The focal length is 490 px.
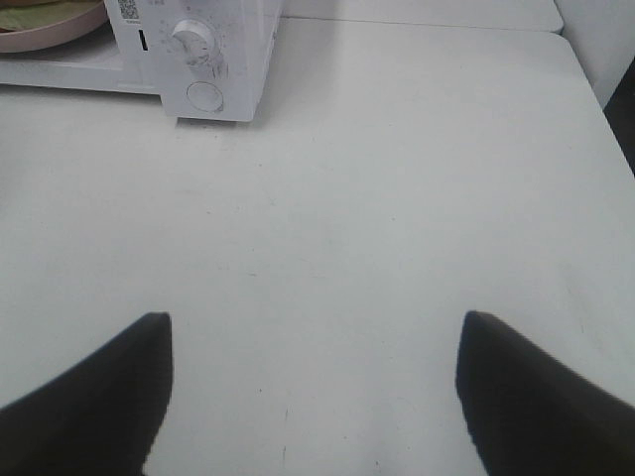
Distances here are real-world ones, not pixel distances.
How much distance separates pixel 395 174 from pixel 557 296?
183 mm

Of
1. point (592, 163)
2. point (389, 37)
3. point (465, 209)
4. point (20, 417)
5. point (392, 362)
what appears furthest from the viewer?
point (389, 37)

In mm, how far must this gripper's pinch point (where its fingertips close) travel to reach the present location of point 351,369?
262

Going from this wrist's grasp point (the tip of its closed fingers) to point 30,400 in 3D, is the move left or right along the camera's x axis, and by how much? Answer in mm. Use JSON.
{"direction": "left", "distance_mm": 45}

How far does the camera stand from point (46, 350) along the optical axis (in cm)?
37.5

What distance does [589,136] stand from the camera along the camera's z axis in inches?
21.49

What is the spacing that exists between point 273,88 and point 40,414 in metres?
0.54

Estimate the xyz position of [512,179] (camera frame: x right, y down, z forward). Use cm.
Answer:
(19.5, -3.9, 49.9)

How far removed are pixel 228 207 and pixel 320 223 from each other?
0.291ft

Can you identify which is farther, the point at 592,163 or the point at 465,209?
the point at 592,163

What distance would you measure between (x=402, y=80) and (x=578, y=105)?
8.07 inches

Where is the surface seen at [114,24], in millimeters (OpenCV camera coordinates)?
(-179, -172, 442)

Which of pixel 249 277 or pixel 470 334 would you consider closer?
pixel 470 334

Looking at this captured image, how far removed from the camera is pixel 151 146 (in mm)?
518

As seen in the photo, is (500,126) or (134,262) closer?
(134,262)

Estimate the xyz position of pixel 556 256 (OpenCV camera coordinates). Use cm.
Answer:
(21.0, 3.3, 44.0)

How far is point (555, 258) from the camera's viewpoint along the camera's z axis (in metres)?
0.44

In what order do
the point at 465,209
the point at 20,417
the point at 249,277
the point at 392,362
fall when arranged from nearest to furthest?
the point at 20,417 → the point at 392,362 → the point at 249,277 → the point at 465,209

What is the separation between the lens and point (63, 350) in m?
0.38

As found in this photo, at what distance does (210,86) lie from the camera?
0.49 meters

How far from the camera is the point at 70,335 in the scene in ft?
1.25

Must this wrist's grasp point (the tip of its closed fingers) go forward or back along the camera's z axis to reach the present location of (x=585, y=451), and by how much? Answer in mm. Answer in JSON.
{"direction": "back", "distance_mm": 49}

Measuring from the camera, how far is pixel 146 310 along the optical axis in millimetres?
396

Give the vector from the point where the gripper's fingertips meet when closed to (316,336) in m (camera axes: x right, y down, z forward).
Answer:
(-0.001, 0.060, 0.264)

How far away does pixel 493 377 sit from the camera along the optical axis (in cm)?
10.2

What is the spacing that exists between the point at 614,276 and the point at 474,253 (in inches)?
4.62

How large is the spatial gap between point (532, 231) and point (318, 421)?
0.853 feet
